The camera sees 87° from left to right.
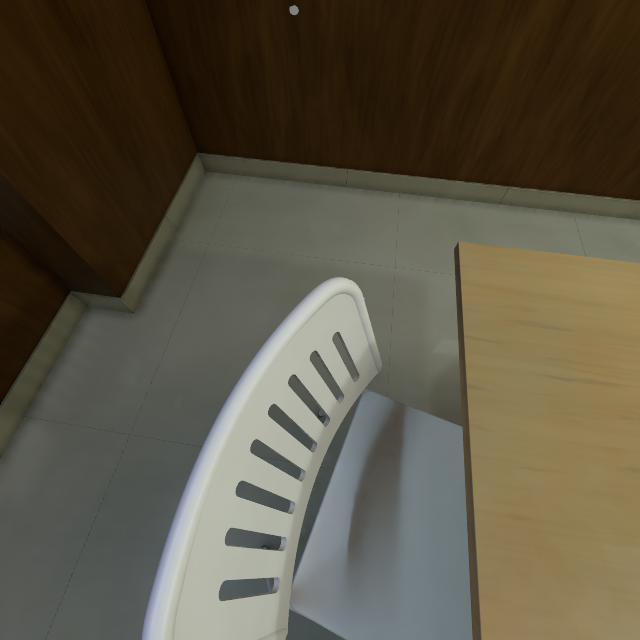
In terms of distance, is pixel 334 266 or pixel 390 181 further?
pixel 390 181

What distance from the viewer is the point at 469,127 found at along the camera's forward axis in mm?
1299

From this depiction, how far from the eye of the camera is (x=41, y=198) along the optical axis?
0.845 metres

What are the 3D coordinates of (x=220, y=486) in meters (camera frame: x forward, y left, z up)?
(0.286, 0.085, -0.142)

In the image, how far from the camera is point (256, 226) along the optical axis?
1490 mm

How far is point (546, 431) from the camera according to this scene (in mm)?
345

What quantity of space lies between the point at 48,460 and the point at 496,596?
4.076 feet

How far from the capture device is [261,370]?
1.037 feet

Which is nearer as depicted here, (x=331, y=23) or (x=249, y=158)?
(x=331, y=23)

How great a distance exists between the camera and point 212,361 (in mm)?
1179

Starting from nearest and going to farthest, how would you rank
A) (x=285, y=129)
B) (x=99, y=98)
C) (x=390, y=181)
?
1. (x=99, y=98)
2. (x=285, y=129)
3. (x=390, y=181)

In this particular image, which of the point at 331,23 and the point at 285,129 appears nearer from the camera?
the point at 331,23

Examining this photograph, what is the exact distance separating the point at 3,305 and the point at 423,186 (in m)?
1.622

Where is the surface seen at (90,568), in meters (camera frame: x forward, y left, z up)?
(0.893, 0.614, -0.665)

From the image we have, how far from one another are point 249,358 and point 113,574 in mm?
685

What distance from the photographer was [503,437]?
13.47 inches

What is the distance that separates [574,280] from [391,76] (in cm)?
111.2

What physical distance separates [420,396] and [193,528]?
0.975m

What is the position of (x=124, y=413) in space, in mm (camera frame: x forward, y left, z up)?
(1090, 639, -305)

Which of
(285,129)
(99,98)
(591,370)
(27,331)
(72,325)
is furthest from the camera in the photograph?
(285,129)

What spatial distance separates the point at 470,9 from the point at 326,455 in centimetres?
142.1

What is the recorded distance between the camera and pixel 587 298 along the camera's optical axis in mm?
425

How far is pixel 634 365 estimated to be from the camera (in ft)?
1.250
